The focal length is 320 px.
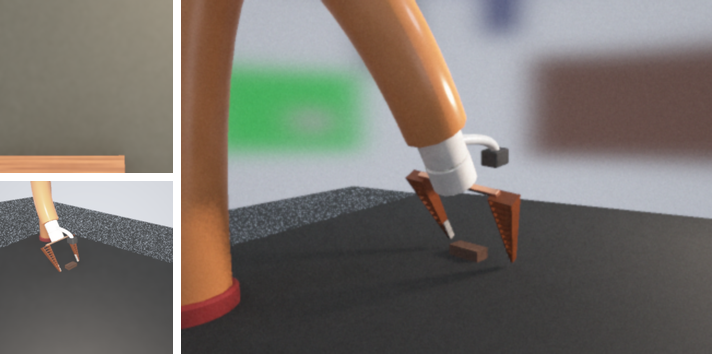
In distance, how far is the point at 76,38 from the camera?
139 mm

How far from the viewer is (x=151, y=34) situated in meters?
0.136

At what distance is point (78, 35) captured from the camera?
140 millimetres

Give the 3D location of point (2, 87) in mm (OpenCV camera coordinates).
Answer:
(-36, 0, 141)

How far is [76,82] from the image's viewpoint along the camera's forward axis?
13.7 centimetres

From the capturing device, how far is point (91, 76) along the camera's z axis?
0.137 meters

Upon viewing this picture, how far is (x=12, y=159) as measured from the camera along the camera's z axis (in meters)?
0.122

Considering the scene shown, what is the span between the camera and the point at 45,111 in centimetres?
13.8

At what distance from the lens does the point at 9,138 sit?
0.138m

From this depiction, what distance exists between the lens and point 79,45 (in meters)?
0.139

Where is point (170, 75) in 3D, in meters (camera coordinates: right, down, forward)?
(0.035, -0.005, 0.133)
